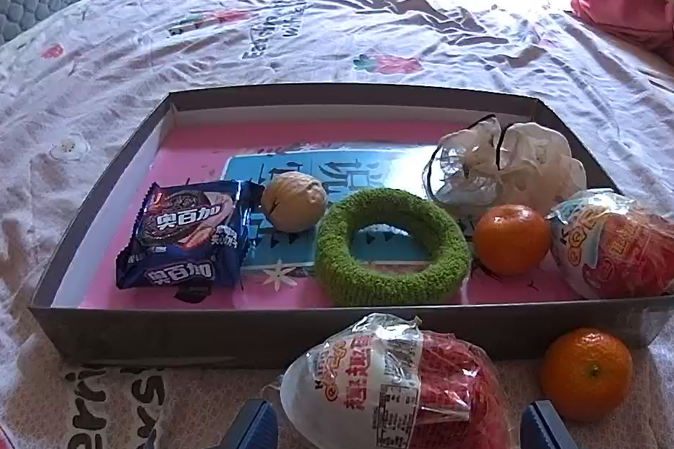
**Question:** If the photo were cut vertically halfway between the red-and-white wrapped egg located at x=625, y=247 and the walnut, would the walnut be on the left or right piece?
**Answer:** left

**Question:** If the robot visits the walnut first and then the red-and-white wrapped egg located at x=625, y=247, which way does it travel between them, left or right?
**Answer:** right

